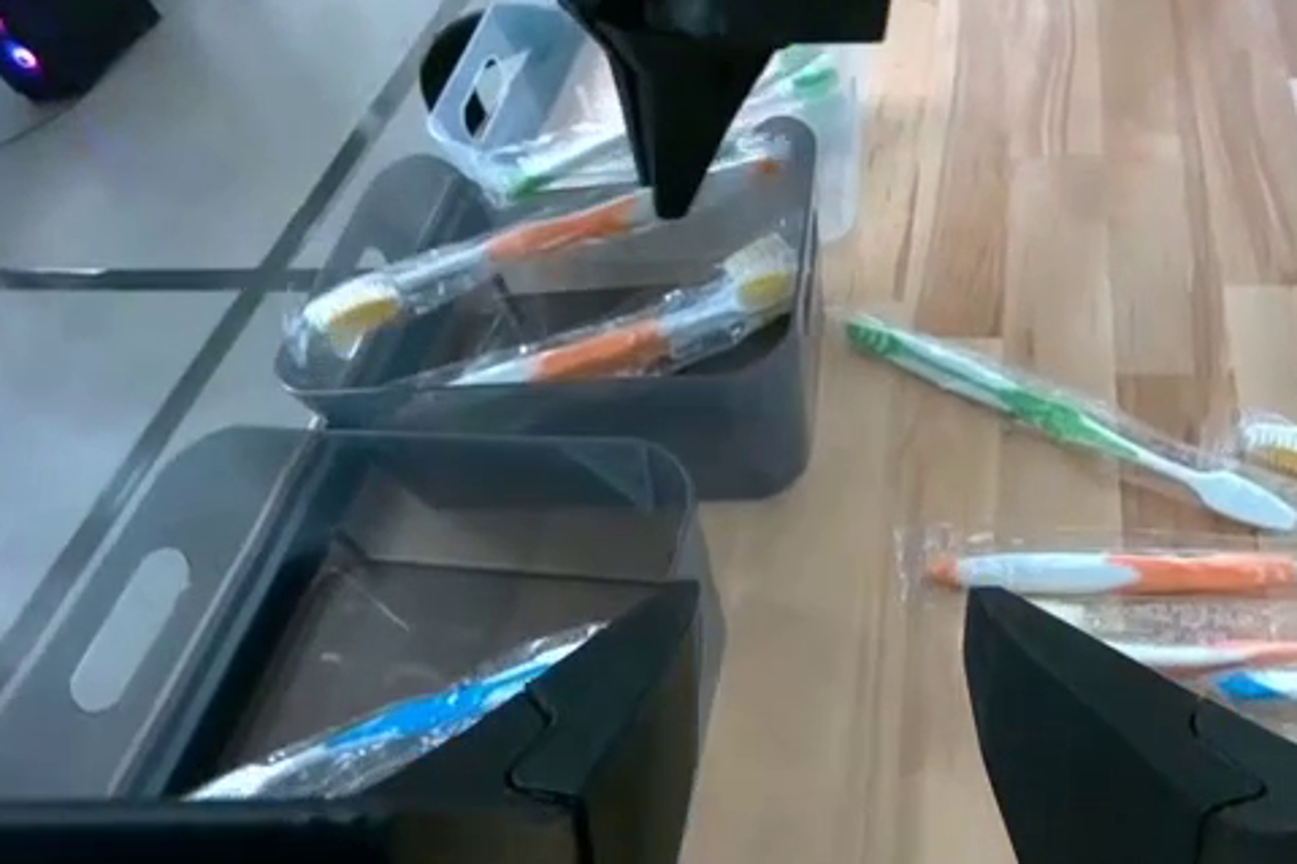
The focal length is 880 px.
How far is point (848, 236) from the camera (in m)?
0.436
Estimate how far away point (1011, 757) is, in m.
0.091
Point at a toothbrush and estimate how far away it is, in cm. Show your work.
Location: (921, 356)
Edge pixels: (852, 322), (1296, 524)
Apparent size = sqrt((1296 - 852)**2 + (524 - 322)**2) = 488 px
Actual size ~ 19.2 cm
Distance from the camera = focal length * actual size / apparent size = 880 * 19.2 / 488 = 34.6 cm
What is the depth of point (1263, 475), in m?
0.321
